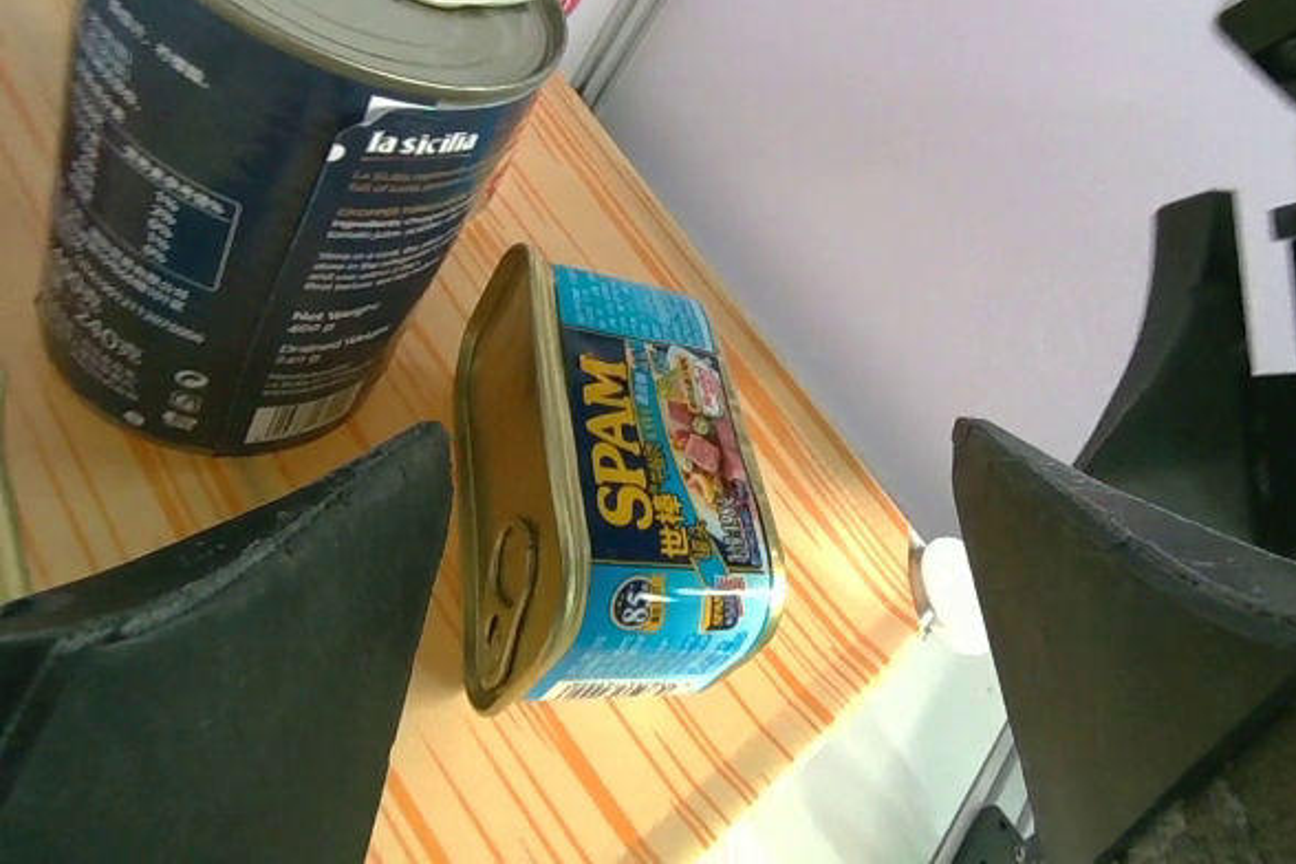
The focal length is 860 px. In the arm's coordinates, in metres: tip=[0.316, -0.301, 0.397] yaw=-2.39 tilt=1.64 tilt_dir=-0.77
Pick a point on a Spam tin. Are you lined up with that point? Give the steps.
Spam tin: pixel (624, 560)
Where the gripper would land if lowered straight down: (631, 512)
Error right in the image ≈ 0.000 m
Error up in the image ≈ -0.011 m
Image right, in the arm's axes = (cos(yaw), sin(yaw)) = (cos(-2.39), sin(-2.39)) = (-0.731, -0.683)
Image up, in the arm's axes = (-sin(yaw), cos(yaw)) = (0.683, -0.731)
Move = error right × image right + error up × image up = 0.000 × (-0.731, -0.683) + (-0.011) × (0.683, -0.731) = (-0.008, 0.008) m
Goal = tip + move = (0.316, -0.301) + (-0.008, 0.008) = (0.308, -0.293) m
Length of the move = √((-0.008)² + 0.008²) = 0.011 m
Lined up (within 0.02 m)? 0.011 < 0.02, so yes
